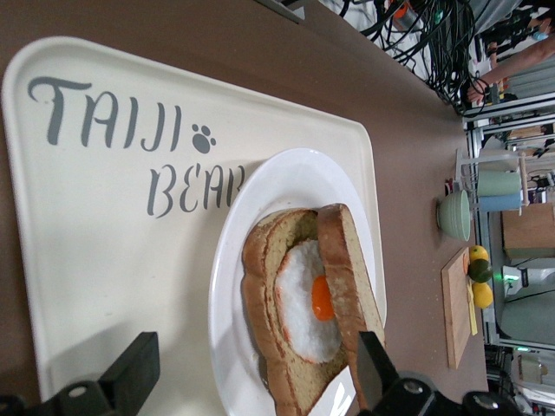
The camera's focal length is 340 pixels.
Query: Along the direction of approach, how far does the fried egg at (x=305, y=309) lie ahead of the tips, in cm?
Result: 7.3 centimeters.
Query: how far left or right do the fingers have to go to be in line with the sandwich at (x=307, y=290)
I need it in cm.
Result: 3.0 centimeters right.
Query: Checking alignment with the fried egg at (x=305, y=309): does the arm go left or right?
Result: Right.
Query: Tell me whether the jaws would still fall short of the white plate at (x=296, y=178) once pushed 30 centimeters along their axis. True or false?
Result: False.
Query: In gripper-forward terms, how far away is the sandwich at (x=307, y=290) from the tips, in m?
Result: 0.077 meters.
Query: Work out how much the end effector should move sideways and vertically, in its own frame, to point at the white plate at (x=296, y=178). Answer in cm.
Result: 2.3 centimeters right, then 8.0 centimeters up.
